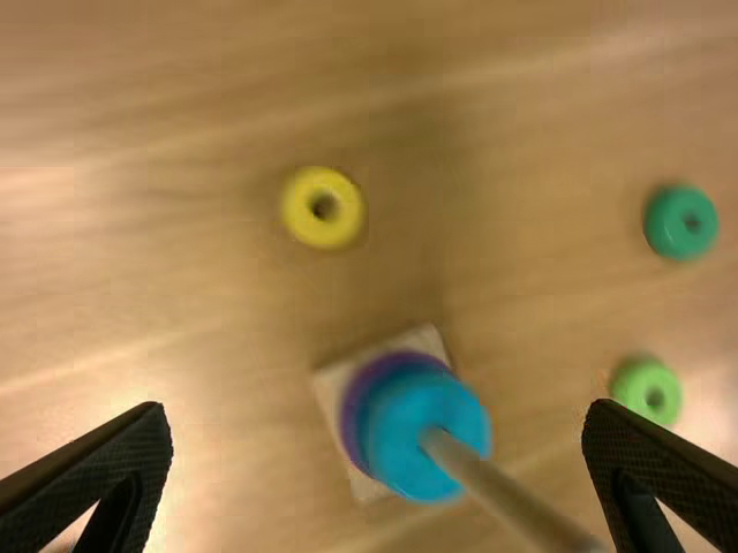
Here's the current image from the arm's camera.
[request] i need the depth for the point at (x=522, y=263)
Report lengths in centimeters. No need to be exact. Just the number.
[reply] 32
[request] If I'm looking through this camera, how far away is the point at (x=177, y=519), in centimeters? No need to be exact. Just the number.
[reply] 26
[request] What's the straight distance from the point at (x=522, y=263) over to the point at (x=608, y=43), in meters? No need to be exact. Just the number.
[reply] 0.19
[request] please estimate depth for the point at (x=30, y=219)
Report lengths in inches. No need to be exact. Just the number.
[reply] 10
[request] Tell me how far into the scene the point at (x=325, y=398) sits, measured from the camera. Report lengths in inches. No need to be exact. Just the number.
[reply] 10
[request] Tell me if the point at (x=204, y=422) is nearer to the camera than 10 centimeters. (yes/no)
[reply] no
